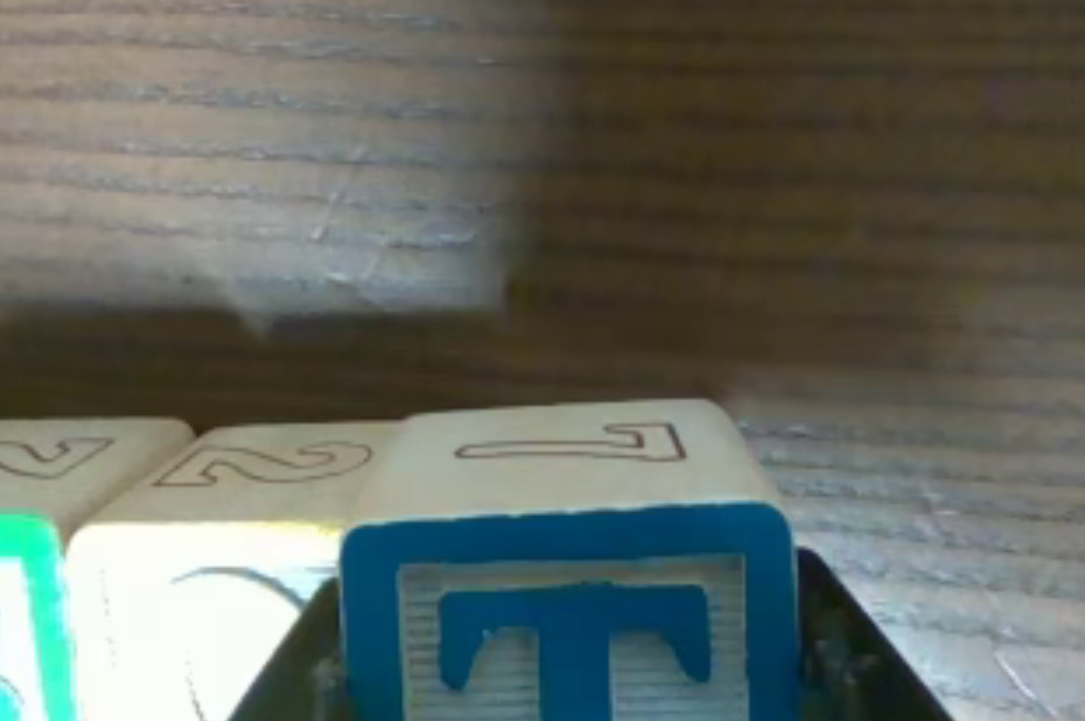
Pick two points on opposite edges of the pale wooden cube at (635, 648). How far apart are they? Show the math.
Real span ≈ 3.1 cm
Edge pixels: (346, 655), (797, 645)
Span in the image = √((797 - 346)² + (655 - 645)²) = 451 px
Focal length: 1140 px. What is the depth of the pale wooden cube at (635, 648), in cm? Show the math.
Distance = focal length · real span / span in the image = 1140 · 3.1 / 451 = 7.8 cm
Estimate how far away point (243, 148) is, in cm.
12.5
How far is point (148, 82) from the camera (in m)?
0.125
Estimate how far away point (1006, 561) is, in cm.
12.1
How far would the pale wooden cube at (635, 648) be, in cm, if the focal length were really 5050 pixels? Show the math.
Distance = focal length · real span / span in the image = 5050 · 3.1 / 451 = 34.7 cm
